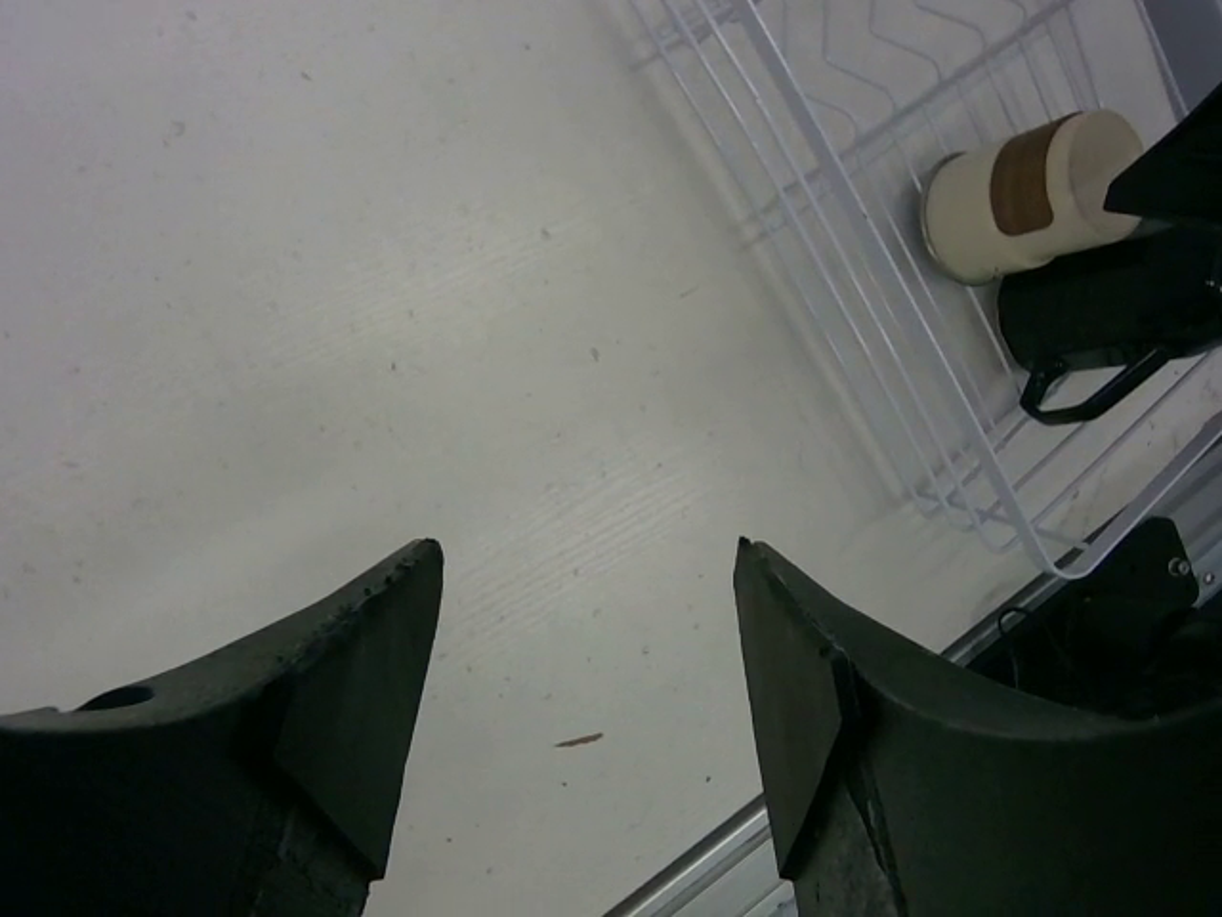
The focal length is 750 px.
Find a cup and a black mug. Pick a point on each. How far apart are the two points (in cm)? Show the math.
Cup: pixel (1007, 205), depth: about 37.6 cm
Black mug: pixel (1135, 304), depth: about 38.3 cm
Offset in the image plane: about 8.6 cm
Depth offset = 38.3 - 37.6 = 0.7 cm
Distance = sqrt(offset in the image plane^2 + depth offset^2) = sqrt(8.6^2 + 0.7^2) = 8.6 cm
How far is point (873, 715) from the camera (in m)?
0.076
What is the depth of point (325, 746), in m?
0.092
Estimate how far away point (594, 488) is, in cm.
39.3
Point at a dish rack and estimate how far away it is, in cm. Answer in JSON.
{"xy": [829, 104], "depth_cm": 42.9}
